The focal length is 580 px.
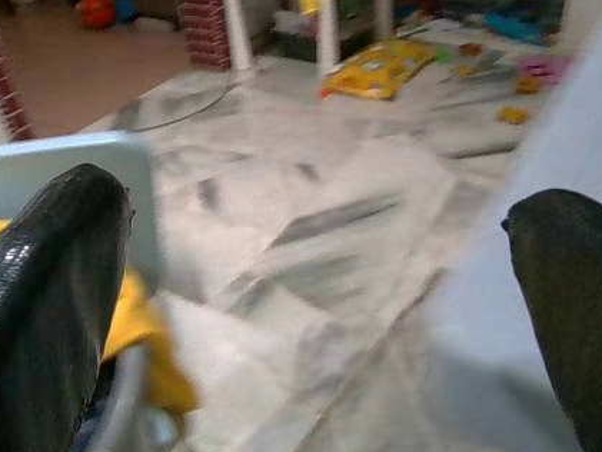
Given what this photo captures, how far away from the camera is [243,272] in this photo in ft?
4.251

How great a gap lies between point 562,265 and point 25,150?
0.512 meters

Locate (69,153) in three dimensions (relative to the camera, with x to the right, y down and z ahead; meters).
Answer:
(-0.208, -0.065, 0.508)

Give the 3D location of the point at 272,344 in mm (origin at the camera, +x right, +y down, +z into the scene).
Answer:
(-56, 227, 1136)

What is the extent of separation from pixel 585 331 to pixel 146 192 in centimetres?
49.4

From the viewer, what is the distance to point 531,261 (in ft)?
0.316

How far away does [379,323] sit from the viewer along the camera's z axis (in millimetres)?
1152

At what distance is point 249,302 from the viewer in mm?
1223

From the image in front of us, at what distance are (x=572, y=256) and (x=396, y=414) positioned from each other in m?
0.977

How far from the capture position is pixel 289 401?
40.79 inches

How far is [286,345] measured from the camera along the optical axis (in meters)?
1.130

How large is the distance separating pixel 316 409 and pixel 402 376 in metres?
0.165

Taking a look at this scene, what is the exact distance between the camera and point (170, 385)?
0.423m

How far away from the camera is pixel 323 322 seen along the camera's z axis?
45.94 inches

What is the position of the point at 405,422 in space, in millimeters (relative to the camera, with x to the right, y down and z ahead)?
(172, 324, 990)

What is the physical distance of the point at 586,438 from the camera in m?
0.085
